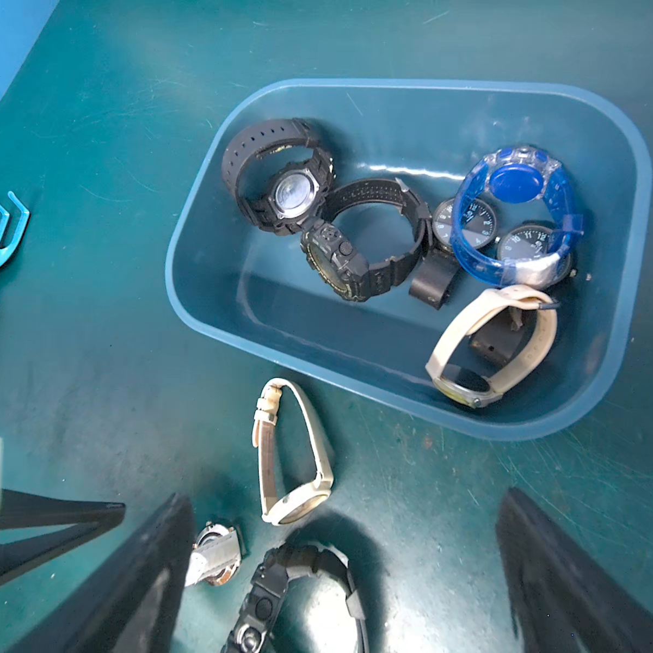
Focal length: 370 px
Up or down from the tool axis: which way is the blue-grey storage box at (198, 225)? up
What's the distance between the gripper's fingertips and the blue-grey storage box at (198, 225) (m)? 0.204 m
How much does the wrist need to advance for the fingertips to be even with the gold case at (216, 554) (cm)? 6.6 cm
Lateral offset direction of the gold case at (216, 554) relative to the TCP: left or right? left
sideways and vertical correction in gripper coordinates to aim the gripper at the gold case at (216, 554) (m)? 0.068 m to the left; 0.119 m down
